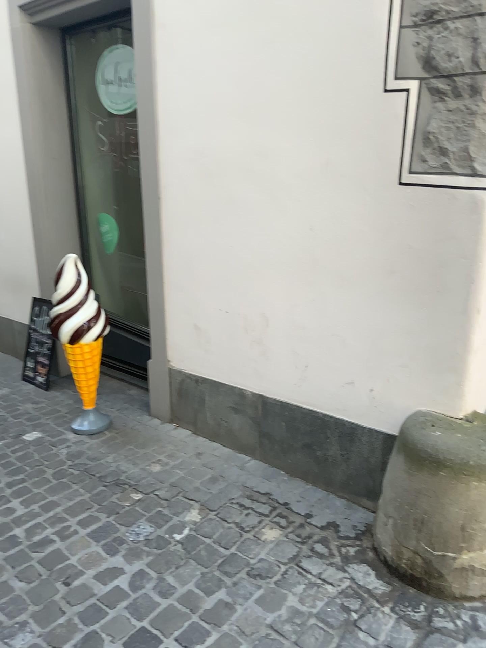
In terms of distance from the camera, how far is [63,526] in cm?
212

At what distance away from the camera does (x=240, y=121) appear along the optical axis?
2133 mm

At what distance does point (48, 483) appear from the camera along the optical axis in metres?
2.43

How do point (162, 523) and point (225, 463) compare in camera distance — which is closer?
point (162, 523)

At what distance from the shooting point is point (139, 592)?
69.1 inches

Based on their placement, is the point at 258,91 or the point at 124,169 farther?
the point at 124,169

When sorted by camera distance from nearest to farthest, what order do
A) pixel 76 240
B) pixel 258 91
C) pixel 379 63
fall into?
pixel 379 63 → pixel 258 91 → pixel 76 240

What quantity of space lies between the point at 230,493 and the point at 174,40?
1928mm

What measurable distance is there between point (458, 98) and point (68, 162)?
2.67m

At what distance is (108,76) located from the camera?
3150 mm

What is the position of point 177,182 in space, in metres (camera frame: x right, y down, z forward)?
(-0.31, -0.64, 2.49)

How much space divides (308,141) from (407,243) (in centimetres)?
52

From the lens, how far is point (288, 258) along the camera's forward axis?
211cm

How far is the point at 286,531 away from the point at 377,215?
1.18m

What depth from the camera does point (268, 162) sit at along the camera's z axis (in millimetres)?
2078

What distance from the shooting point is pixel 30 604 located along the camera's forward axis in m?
1.74

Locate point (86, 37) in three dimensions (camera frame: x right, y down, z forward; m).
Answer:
(-0.98, -1.76, 3.34)

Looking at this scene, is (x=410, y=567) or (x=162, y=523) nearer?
(x=410, y=567)

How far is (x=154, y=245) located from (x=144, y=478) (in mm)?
1111

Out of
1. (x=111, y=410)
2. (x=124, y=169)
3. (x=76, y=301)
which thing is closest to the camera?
(x=76, y=301)

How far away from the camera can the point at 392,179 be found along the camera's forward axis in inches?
68.5

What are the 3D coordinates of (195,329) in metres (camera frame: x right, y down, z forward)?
(-0.24, 0.03, 2.62)

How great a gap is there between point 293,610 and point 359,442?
2.11ft
